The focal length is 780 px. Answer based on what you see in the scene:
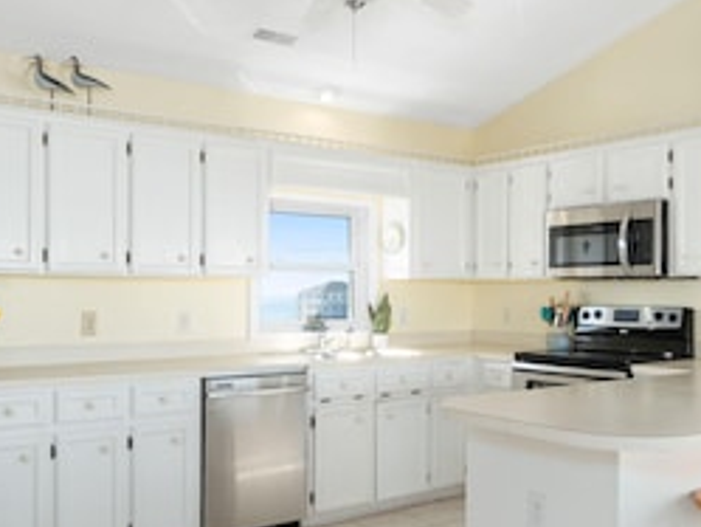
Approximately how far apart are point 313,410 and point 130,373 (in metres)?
1.11

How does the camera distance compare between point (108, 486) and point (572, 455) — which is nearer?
point (572, 455)

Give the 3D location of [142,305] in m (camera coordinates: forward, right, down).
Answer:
(4.50, -1.20, 0.25)

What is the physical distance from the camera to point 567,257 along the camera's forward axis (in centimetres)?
501

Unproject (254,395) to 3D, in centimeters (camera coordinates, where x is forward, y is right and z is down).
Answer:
(421, -52, 73)

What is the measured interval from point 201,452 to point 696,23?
12.4 ft

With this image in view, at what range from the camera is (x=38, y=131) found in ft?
12.8

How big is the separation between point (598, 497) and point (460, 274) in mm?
3252

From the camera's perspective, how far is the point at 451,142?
6.17 metres

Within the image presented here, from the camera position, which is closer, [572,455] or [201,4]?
[572,455]

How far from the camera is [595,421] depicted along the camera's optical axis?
2427mm

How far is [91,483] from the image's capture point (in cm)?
371

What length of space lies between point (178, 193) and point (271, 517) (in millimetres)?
1862

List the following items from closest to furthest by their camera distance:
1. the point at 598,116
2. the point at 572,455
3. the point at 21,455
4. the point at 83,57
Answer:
1. the point at 572,455
2. the point at 21,455
3. the point at 83,57
4. the point at 598,116

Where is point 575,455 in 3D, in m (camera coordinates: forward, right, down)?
(2.54, 0.74, 0.63)

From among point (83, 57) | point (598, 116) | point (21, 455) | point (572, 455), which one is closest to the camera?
point (572, 455)

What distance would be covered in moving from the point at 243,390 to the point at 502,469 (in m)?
1.78

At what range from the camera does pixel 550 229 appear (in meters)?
5.16

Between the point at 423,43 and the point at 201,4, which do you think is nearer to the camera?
the point at 201,4

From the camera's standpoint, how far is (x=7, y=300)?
405 centimetres

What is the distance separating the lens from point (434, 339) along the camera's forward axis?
5.98 metres

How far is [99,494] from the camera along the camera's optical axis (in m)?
3.73

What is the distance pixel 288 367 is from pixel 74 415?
1180 mm
